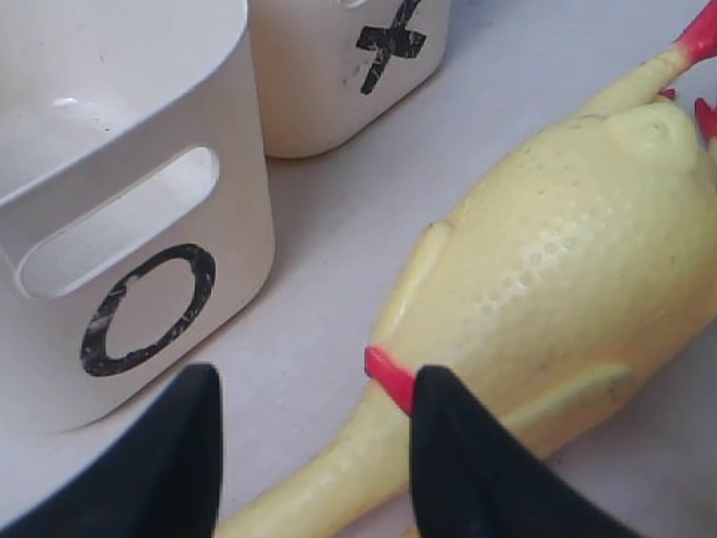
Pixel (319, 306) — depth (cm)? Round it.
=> 35cm.
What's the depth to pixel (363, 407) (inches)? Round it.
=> Close to 9in.
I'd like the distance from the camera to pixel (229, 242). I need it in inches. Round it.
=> Depth: 12in.
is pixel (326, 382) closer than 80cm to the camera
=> Yes.
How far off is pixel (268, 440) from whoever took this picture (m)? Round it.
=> Approximately 0.31m.
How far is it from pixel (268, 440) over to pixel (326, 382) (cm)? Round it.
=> The distance is about 4cm.
